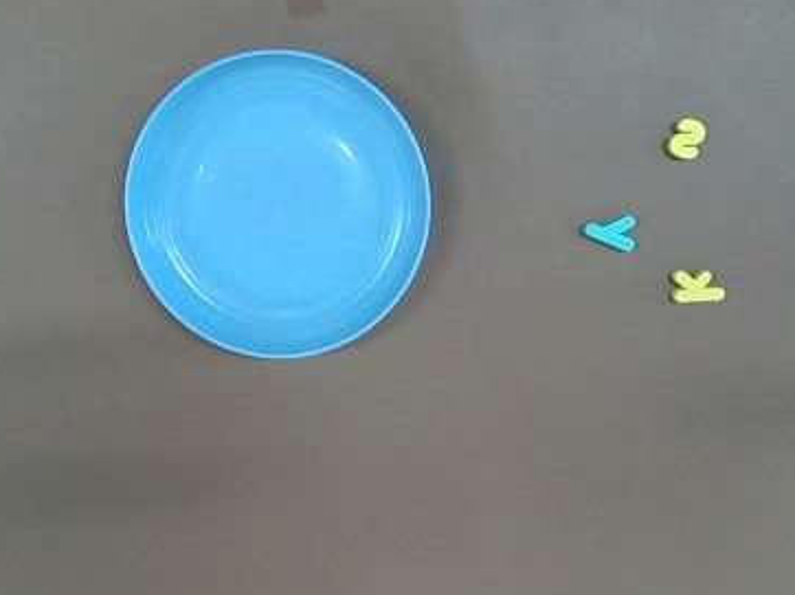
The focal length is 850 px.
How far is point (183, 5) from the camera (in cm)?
54.5
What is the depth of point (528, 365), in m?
0.593
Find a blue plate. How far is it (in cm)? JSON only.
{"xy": [280, 203], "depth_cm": 56.7}
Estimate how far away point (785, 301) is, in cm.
57.9
